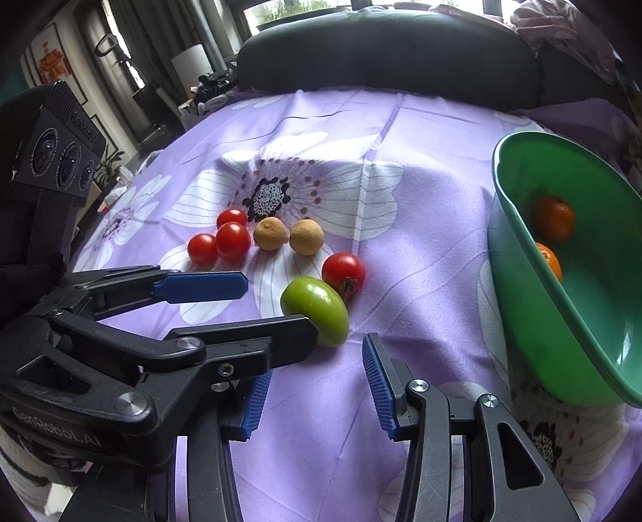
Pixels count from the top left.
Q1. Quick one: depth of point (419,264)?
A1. 13.8cm

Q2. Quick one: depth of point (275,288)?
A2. 17.3cm

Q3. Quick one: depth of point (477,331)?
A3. 9.8cm

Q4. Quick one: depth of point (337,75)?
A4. 41.0cm

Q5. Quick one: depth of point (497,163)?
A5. 9.5cm

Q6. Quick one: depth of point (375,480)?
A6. 8.0cm

